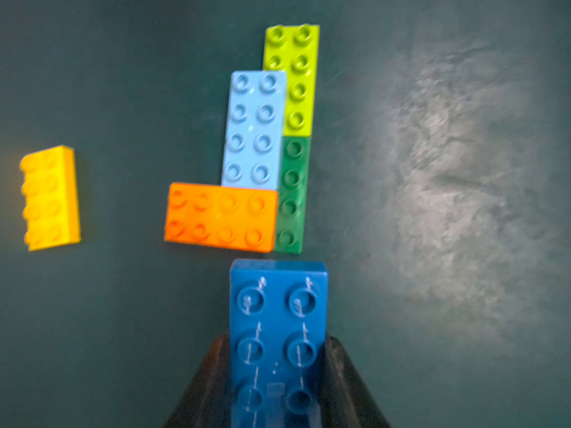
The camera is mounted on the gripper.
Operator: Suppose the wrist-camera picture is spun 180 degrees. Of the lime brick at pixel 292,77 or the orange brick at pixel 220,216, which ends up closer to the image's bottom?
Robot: the lime brick
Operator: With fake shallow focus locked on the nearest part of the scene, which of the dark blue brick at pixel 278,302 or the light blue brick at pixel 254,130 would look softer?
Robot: the light blue brick
